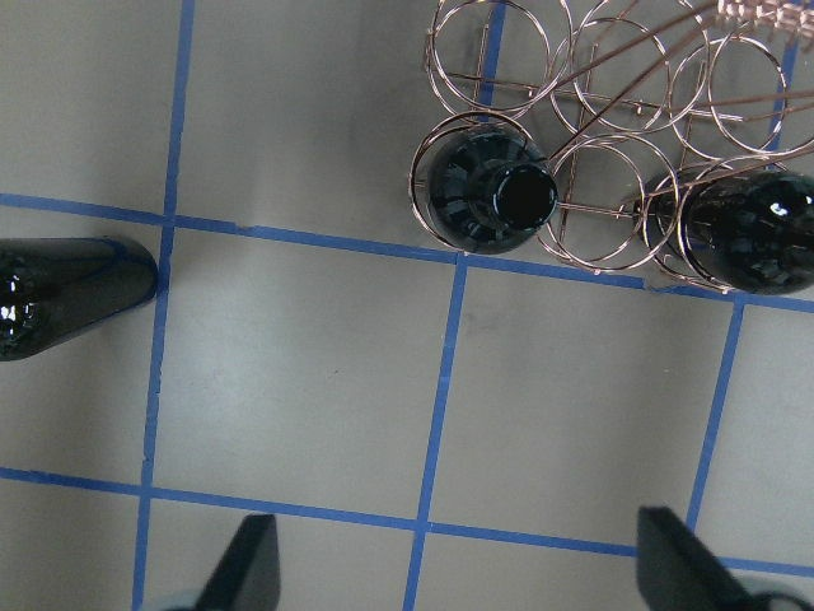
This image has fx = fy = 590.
(1) I need the distance from the fingertips to the basket at (598, 78). Write numbers in words.
Solution: four hundred fifteen millimetres
(2) the 3d offset from hand to the standing bottle at (65, 299) in hand frame
Write numbers in words.
Solution: left by two hundred twenty millimetres, then up by forty-four millimetres, then forward by one hundred ninety-nine millimetres
